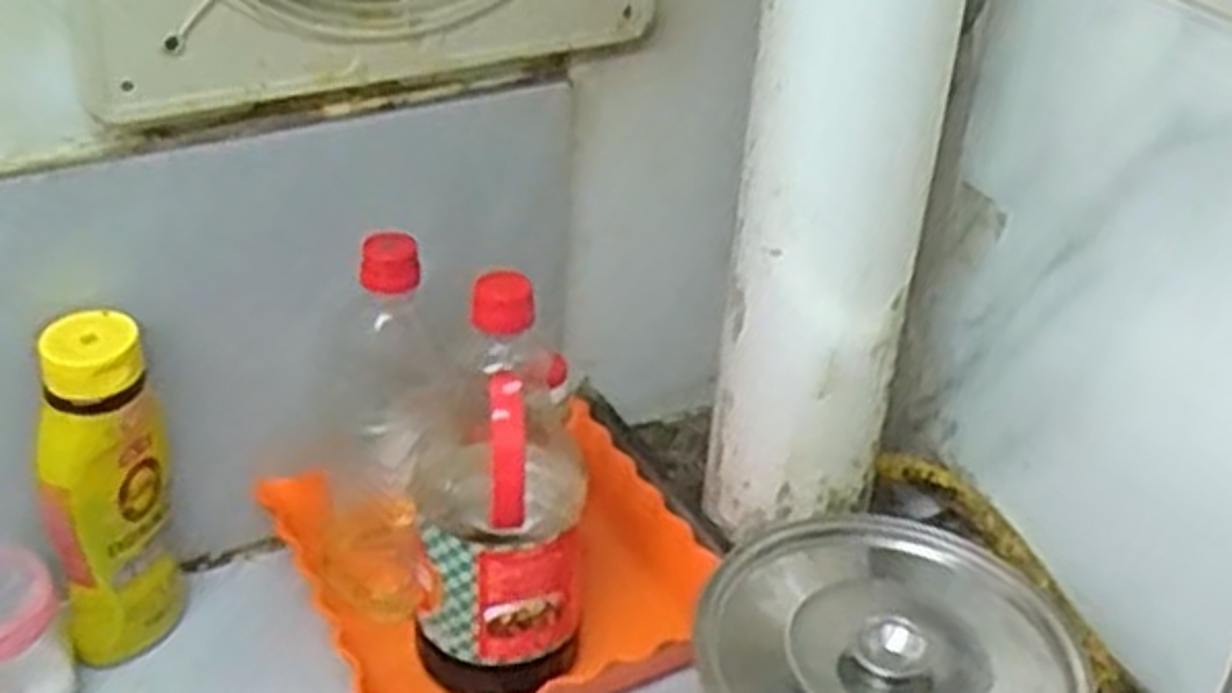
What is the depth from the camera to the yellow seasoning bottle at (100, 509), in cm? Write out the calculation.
Edges: (77, 309), (131, 660)
True size across the line of sight ≈ 20.9 cm
Apparent size = sqrt((131 - 77)^2 + (660 - 309)^2) = 355 px
Focal length ≈ 1340 px
Distance from the camera = focal length * true size / apparent size = 1340 * 20.9 / 355 = 78.9 cm
